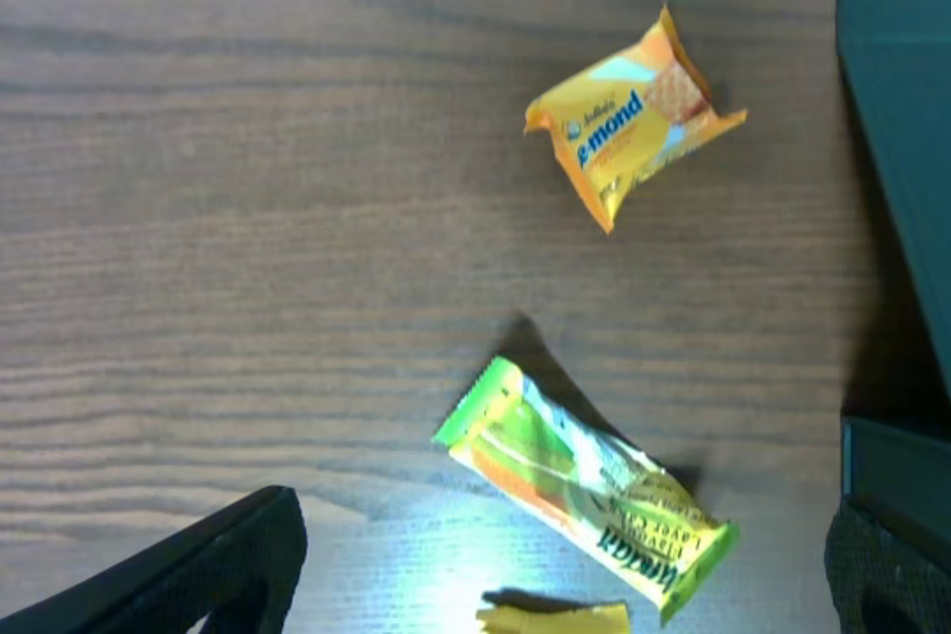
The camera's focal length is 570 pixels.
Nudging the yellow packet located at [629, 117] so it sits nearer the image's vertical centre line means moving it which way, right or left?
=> Left.
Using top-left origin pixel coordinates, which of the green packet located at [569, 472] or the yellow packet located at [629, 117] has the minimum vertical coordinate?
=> The yellow packet.
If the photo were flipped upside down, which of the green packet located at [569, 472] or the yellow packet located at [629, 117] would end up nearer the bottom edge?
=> The yellow packet.
